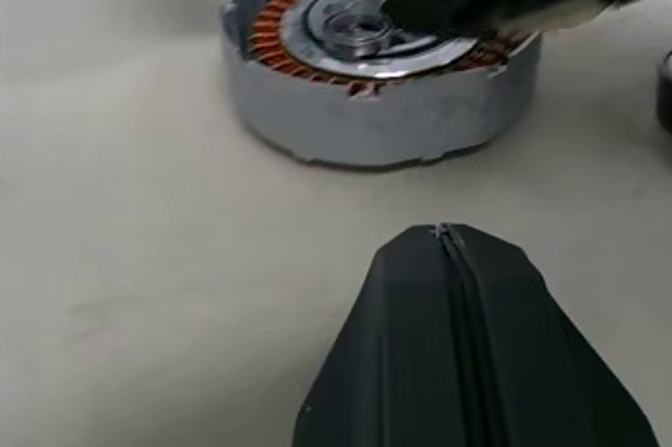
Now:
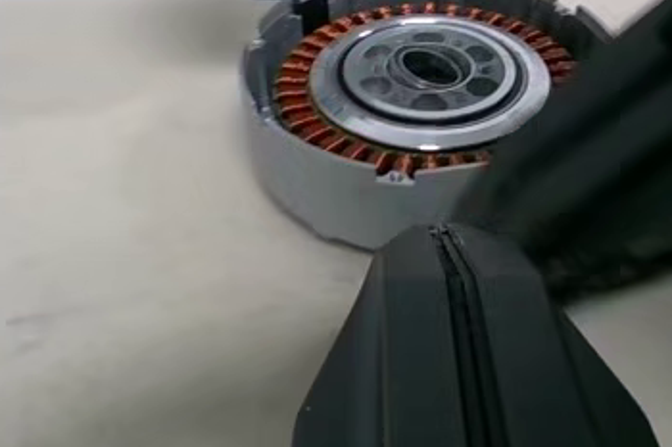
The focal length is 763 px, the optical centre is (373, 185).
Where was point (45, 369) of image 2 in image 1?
[81, 282]
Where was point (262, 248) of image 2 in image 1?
[252, 175]
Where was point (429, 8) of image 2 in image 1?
out of view
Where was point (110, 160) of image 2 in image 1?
[107, 120]
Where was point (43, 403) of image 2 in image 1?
[84, 307]
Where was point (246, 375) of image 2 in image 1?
[254, 269]
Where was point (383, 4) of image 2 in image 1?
out of view
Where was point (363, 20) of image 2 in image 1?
out of view
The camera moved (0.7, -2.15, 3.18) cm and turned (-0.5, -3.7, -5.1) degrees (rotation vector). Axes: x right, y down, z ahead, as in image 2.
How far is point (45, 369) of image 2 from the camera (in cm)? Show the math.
Match in image 1: (81, 282)
Lens distortion: small
Without the rotation = (81, 282) rotated by (0.5, 3.7, 5.1) degrees = (129, 250)
Shift in y = 250 − 369 = -119 px
Pixels from centre = 250 − 185 = 65 px
Depth = (focal length × move down − pixels from centre × move ahead) / shift = (763 × (-2.15) − 65 × 3.18) / (-119) = (-1640.45 − 206.7) / (-119) = -1847.15 / (-119) = 15.5 cm
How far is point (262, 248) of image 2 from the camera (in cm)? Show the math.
Match in image 1: (252, 175)
Lens distortion: small
Without the rotation = (252, 175) rotated by (0.5, 3.7, 5.1) degrees = (304, 160)
Shift in y = 160 − 248 = -88 px
Pixels from centre = 160 − 185 = -25 px
Depth = (focal length × move down − pixels from centre × move ahead) / shift = (763 × (-2.15) − (-25) × 3.18) / (-88) = (-1640.45 − (-79.5)) / (-88) = -1560.95 / (-88) = 17.7 cm
